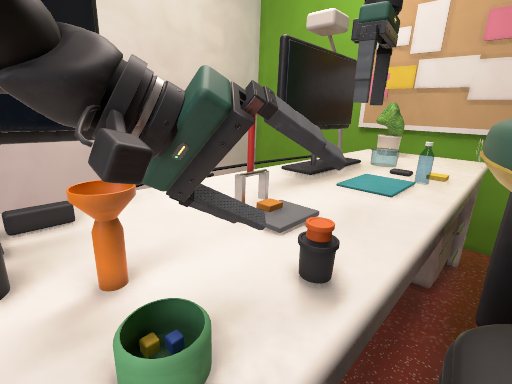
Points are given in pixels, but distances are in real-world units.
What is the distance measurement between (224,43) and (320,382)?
10.797 ft

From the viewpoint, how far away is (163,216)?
2.458 ft

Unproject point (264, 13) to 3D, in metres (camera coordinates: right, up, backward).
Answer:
(0.099, 2.085, -3.269)

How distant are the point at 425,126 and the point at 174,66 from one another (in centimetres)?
231.4

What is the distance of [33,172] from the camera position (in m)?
2.055

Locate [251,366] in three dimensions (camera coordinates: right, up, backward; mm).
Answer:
(-5, -199, -319)

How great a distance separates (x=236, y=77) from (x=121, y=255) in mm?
3153

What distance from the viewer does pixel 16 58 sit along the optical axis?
6.41 inches

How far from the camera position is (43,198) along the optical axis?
213.3 cm

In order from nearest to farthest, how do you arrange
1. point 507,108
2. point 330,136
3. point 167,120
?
point 167,120 < point 507,108 < point 330,136

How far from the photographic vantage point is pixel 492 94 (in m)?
2.016

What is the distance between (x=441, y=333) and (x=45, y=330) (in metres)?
1.682

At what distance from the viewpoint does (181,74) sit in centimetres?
274.0

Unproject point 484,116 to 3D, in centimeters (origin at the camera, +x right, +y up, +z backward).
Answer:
(169.6, 56.0, -207.7)

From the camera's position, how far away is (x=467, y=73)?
209.0cm

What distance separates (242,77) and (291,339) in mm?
3341

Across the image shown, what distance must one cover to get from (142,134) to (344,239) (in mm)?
554

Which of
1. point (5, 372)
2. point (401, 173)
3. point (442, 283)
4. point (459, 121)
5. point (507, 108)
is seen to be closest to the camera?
point (5, 372)

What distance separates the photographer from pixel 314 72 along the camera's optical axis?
122.8 centimetres

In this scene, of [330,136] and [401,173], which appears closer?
[401,173]

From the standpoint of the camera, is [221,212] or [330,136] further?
[330,136]

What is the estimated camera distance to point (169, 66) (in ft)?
8.643
